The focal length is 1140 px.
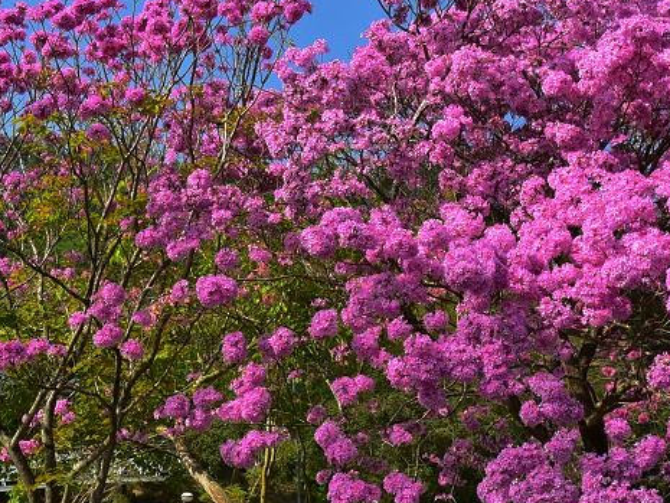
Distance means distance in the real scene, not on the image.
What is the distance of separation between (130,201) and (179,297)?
3.01ft

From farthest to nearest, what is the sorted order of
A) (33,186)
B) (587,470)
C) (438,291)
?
(33,186)
(438,291)
(587,470)

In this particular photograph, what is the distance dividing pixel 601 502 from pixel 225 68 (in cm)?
432

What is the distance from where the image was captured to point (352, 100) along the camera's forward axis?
784 centimetres

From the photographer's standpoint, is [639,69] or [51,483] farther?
[51,483]

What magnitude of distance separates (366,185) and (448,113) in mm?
880

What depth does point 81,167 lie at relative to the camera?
8712 millimetres

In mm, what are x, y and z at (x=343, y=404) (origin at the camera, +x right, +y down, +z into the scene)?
(54, 994, 7509)

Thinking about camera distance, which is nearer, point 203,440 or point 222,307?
point 222,307

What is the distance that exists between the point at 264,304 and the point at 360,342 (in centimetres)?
133

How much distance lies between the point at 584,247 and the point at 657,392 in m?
1.67

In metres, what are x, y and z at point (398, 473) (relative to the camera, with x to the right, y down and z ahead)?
(0.38, 1.34, 6.99)

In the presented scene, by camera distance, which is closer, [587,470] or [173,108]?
[587,470]

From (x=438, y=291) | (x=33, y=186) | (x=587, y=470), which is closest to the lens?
(x=587, y=470)

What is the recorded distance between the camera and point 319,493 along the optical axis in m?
12.0

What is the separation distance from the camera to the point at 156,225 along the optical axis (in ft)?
25.2

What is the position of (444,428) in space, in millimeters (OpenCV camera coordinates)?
(808, 1311, 8571)

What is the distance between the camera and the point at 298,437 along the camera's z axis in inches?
324

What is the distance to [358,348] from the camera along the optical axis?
682cm

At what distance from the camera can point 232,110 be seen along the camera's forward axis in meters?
8.40

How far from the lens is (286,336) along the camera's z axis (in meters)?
7.29

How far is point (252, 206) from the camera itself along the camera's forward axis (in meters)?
7.62

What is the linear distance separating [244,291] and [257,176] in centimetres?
87
